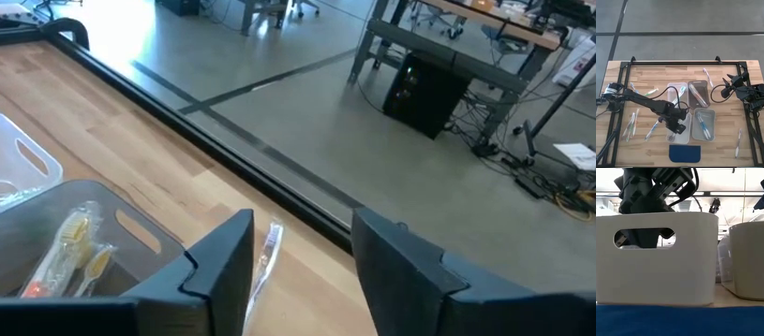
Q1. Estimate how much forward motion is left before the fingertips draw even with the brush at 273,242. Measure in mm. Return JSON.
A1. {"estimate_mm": 242}

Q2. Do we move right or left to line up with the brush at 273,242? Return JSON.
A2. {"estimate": "left"}

